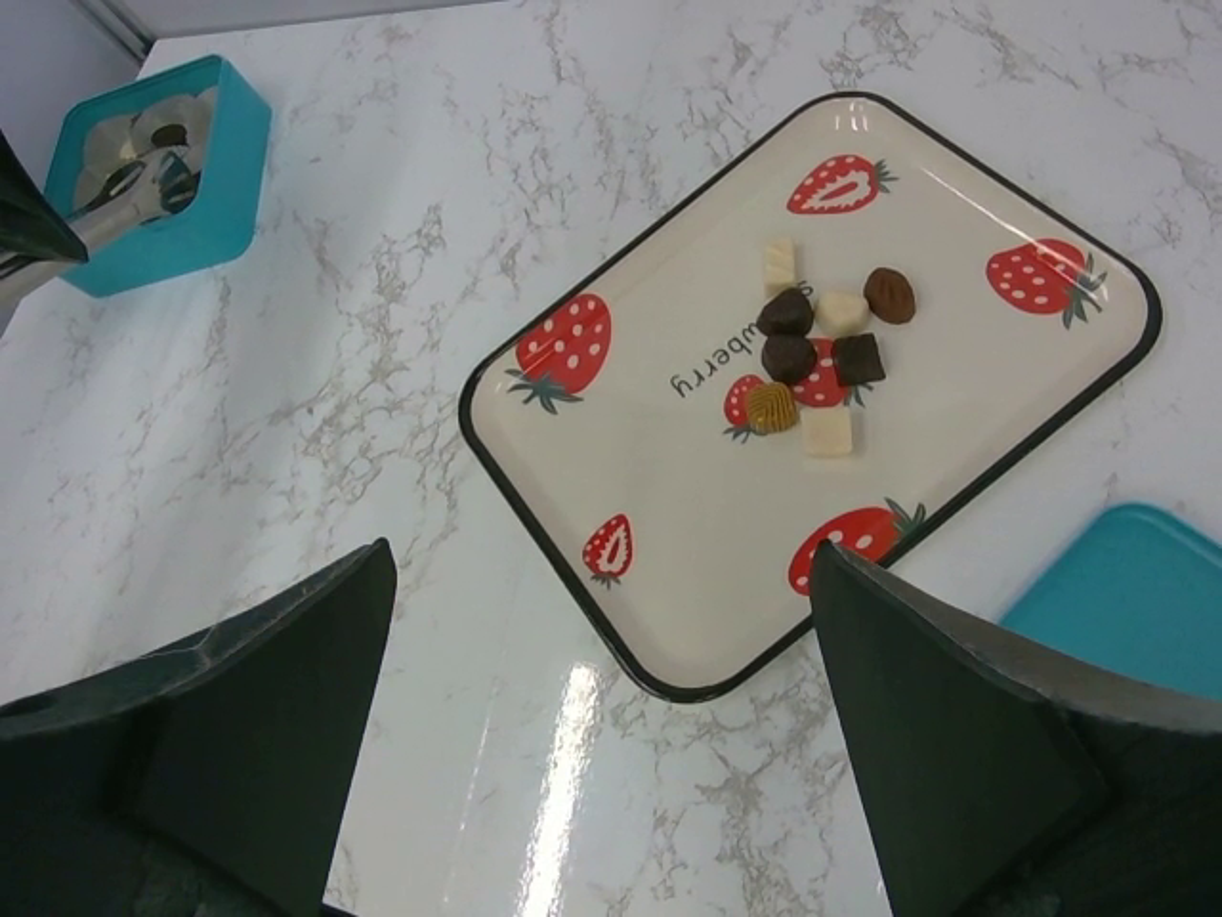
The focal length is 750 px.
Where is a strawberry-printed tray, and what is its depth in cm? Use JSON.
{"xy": [680, 520], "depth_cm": 43.9}
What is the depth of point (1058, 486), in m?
0.39
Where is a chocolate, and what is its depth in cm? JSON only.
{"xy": [787, 354], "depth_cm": 44.3}
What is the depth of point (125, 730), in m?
0.07
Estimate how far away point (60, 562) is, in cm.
57.3
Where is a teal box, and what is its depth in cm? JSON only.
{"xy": [210, 234], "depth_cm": 61.0}
